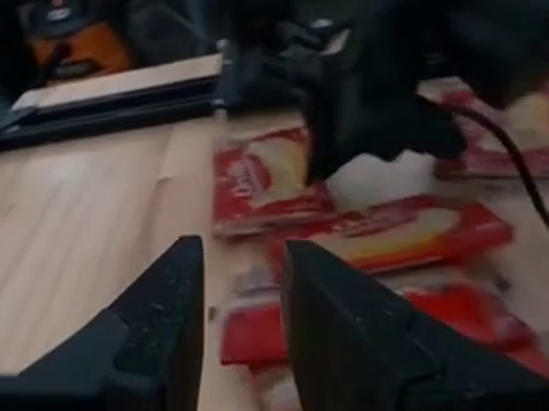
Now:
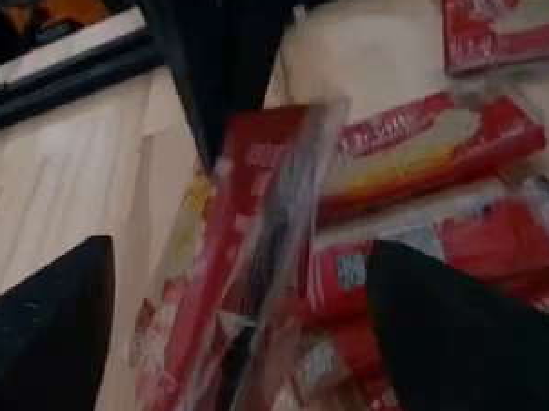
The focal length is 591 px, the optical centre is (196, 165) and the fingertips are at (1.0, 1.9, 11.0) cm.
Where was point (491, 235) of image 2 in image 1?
[444, 309]
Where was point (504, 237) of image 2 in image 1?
[455, 312]
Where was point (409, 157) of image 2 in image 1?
[391, 241]
